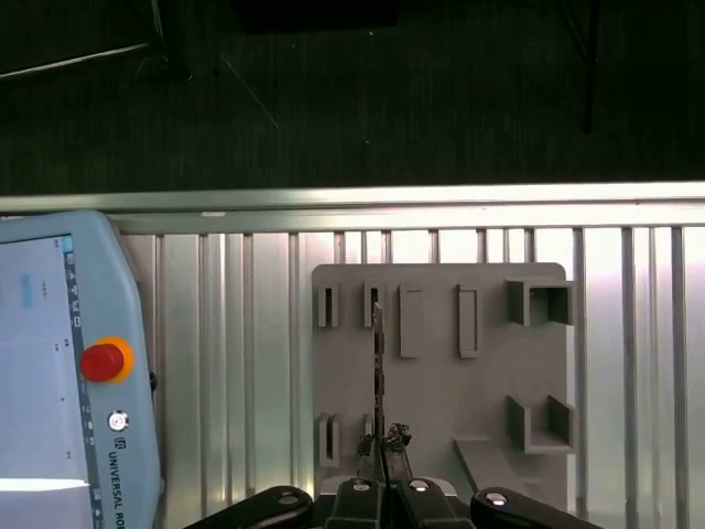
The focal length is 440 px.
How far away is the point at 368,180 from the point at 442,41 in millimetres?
422

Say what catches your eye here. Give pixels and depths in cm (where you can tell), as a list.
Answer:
- ram [378,369]
- grey holder tray [441,386]: 35.8 cm
- teach pendant [67,374]: 35.2 cm

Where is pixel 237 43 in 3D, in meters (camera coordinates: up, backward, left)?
(0.622, -1.192, 0.318)

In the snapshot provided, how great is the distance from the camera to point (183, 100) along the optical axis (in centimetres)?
120.2

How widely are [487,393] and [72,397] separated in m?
0.339

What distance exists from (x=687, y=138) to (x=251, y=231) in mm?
1247

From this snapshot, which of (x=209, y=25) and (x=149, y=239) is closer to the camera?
(x=149, y=239)

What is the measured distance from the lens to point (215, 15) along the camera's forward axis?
119.5 cm

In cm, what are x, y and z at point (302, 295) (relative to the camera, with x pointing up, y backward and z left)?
(-2.3, -37.2, 4.3)

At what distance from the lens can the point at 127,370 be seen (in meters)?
0.343

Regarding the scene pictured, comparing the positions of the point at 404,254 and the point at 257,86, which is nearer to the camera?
the point at 404,254

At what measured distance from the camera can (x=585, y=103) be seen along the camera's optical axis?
3.616 feet

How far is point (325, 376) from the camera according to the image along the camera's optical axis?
0.364 m

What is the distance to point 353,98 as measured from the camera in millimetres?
1171

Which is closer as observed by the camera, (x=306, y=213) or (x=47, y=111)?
(x=306, y=213)

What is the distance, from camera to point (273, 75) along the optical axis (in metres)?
1.185

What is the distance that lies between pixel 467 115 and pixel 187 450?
3.471 feet

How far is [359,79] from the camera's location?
1.170m
